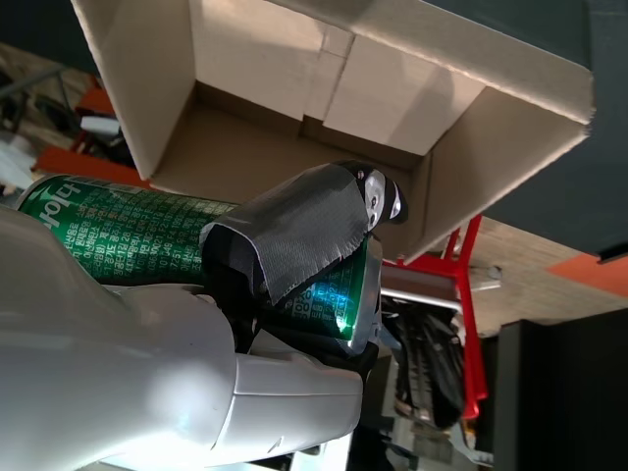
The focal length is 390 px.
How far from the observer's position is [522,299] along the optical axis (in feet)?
7.488

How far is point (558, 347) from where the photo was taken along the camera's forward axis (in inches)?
93.66

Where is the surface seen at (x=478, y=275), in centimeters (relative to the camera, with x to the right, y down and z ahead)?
(85.1, 20.0, 203.6)

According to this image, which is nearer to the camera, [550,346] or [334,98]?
[334,98]

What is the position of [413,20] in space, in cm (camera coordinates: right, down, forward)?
(3.8, -8.6, 15.1)

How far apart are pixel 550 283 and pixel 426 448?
203.2 cm

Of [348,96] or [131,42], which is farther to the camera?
[348,96]

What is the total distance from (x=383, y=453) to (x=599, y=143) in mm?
4449

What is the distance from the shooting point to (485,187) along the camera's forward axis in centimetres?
21.4

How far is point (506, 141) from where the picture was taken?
0.672 ft

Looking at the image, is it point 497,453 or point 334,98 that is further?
point 497,453

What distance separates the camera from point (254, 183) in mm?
313

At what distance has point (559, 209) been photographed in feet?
1.176

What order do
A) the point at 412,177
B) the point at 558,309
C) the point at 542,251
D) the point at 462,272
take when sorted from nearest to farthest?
1. the point at 412,177
2. the point at 462,272
3. the point at 542,251
4. the point at 558,309

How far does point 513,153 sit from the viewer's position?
195mm

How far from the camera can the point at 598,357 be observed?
209.9cm

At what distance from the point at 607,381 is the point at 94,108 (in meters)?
2.668

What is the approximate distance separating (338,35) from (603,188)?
0.256 meters

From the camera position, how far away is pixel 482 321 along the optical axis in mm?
2754

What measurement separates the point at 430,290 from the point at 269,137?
0.887m

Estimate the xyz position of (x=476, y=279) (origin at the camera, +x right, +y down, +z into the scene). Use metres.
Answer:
(0.841, 0.221, 2.036)

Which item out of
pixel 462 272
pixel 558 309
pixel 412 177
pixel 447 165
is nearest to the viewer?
pixel 447 165

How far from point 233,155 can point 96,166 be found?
3.269ft
